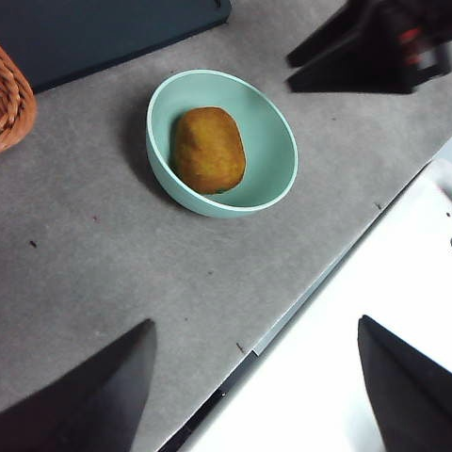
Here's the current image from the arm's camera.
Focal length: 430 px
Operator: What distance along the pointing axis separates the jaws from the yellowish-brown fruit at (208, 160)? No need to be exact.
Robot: around 21 cm
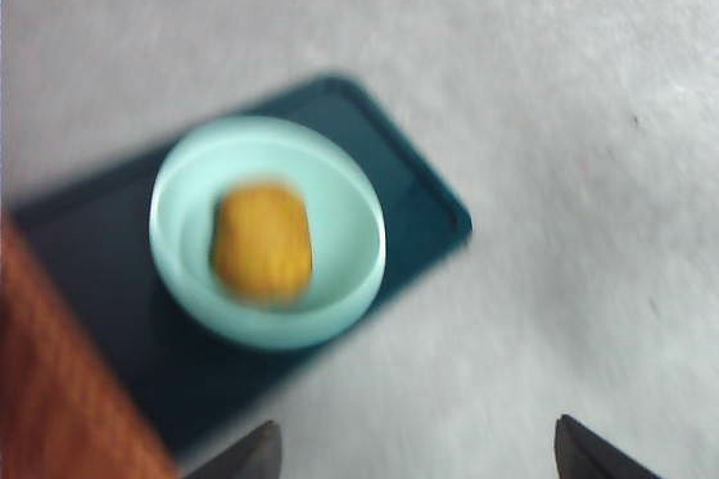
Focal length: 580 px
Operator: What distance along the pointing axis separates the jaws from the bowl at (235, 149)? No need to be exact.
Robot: around 24 cm
